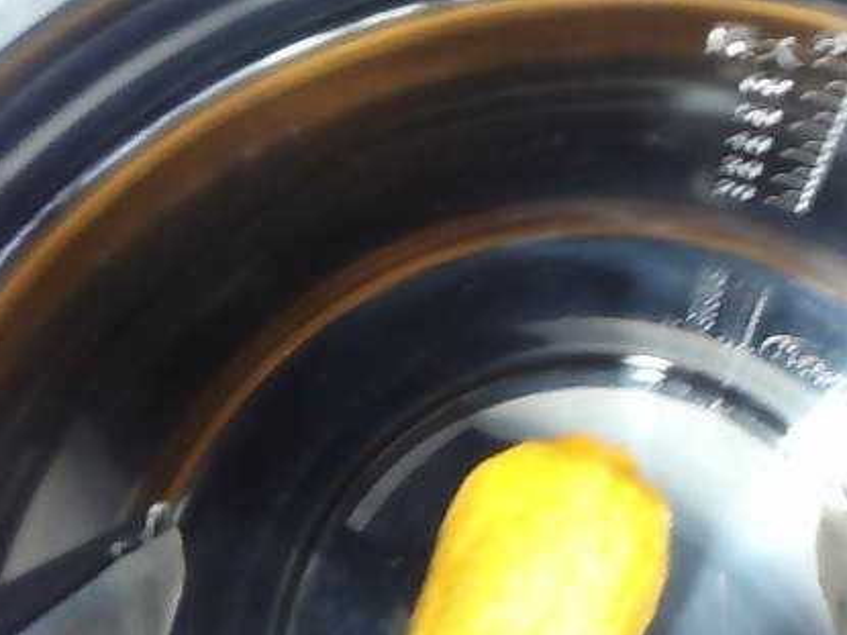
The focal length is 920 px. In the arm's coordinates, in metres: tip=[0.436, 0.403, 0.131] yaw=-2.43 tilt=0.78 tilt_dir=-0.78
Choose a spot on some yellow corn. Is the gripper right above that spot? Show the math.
Yellow corn: at (531, 625)
Spot straight below the gripper: (513, 558)
Offset right in the image ~ 0.003 m
Offset up in the image ~ -0.010 m
Image right, in the arm's axes = (cos(yaw), sin(yaw)) = (cos(-2.43), sin(-2.43)) = (-0.757, -0.653)
Image up, in the arm's axes = (-sin(yaw), cos(yaw)) = (0.653, -0.757)
Move = offset right * image right + offset up * image up = 0.003 * (-0.757, -0.653) + (-0.010) * (0.653, -0.757) = (-0.009, 0.006) m
Goal = tip + move = (0.436, 0.403) + (-0.009, 0.006) = (0.427, 0.409) m
Length of the move = sqrt((-0.009)**2 + 0.006**2) = 0.011 m
Lined up (within 0.02 m)? 0.011 < 0.02, so yes
